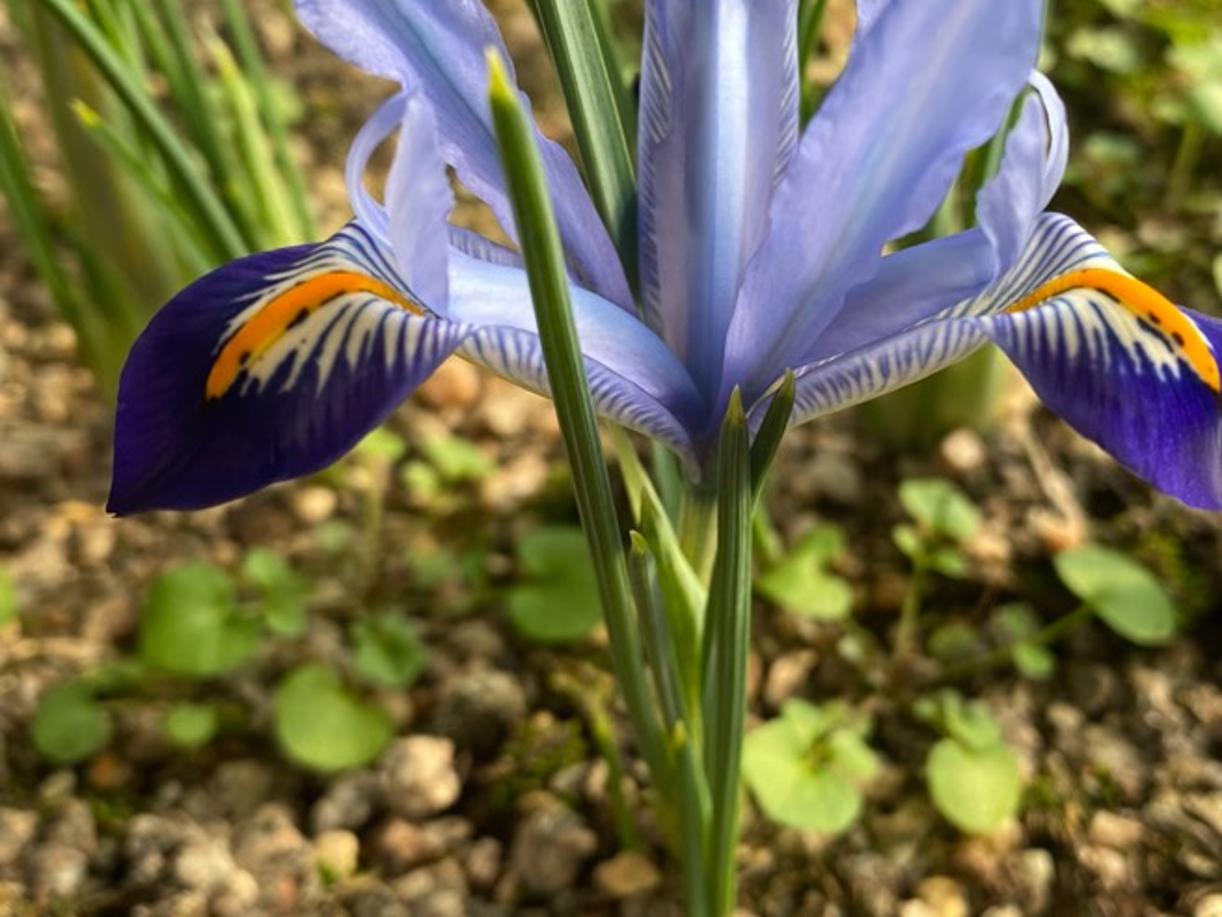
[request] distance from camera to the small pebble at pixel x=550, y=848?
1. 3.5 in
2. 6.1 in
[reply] 2
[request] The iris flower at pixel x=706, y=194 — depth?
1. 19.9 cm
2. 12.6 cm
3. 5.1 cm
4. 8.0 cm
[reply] 2
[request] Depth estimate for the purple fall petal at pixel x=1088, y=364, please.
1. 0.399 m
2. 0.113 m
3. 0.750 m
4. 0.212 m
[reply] 2
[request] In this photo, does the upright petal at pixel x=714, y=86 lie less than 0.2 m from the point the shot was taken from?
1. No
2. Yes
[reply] 2
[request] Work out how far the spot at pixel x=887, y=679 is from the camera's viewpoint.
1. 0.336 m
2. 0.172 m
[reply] 2
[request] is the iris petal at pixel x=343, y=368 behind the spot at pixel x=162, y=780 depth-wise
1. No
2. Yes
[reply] 1
